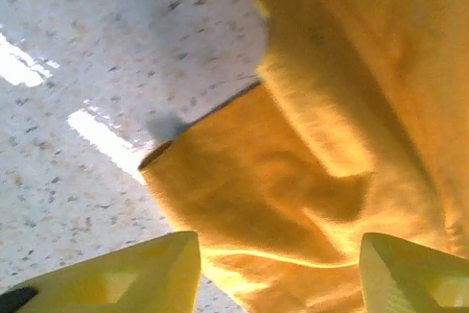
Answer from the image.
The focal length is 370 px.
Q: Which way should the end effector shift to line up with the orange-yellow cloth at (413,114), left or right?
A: From what I can see, right.
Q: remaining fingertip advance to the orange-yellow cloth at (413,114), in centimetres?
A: Approx. 7.2 centimetres.
